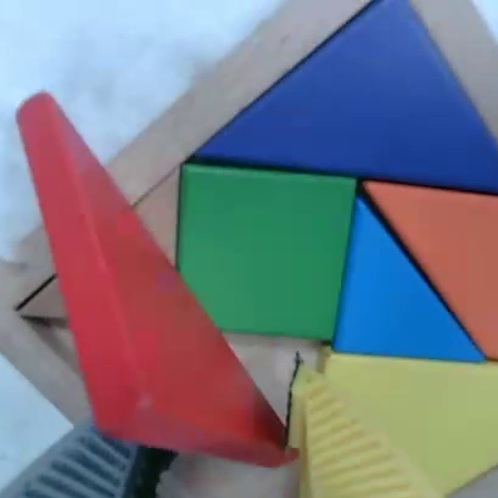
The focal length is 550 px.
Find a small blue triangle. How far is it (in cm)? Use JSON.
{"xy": [391, 305], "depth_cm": 11.6}
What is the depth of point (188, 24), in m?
0.110
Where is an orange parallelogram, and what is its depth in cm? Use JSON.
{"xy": [482, 269], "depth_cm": 11.3}
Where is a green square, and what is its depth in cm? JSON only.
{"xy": [263, 249], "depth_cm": 11.4}
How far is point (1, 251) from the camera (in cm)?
12.7
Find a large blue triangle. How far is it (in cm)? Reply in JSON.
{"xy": [374, 111], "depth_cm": 10.5}
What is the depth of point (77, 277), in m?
0.080
